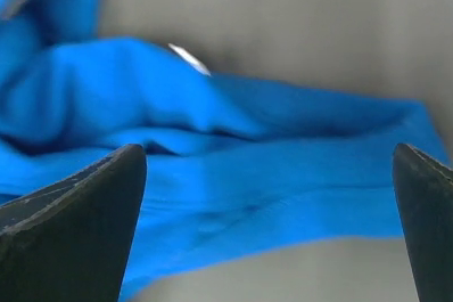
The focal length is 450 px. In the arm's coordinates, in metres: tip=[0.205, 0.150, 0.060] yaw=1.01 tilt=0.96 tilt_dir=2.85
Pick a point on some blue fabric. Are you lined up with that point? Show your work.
Blue fabric: at (263, 165)
Where the gripper would land if lowered straight down: (296, 146)
Error right in the image: about -0.013 m
Error up in the image: about -0.008 m
Image right, in the arm's axes = (cos(yaw), sin(yaw)) = (cos(1.01), sin(1.01)) = (0.532, 0.847)
Image up, in the arm's axes = (-sin(yaw), cos(yaw)) = (-0.847, 0.532)
Move = error right * image right + error up * image up = -0.013 * (0.532, 0.847) + (-0.008) * (-0.847, 0.532) = (0.000, -0.015) m
New position = tip + move = (0.205, 0.150) + (0.000, -0.015) = (0.205, 0.135) m
Distance to move = sqrt(0.000^2 + (-0.015)^2) = 0.015 m
Lined up (within 0.02 m)? 0.015 < 0.02, so yes
